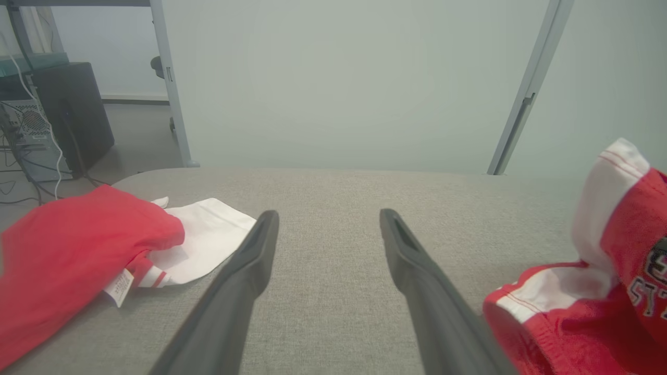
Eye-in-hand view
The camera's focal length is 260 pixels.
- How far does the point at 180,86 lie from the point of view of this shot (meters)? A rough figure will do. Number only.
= 0.68
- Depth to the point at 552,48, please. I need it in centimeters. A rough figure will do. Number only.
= 68
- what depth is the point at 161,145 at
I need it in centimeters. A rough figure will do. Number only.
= 165
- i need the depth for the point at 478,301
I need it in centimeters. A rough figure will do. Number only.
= 23
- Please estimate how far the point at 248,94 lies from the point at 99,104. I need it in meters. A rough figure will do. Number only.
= 1.27
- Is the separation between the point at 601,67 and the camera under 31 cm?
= no
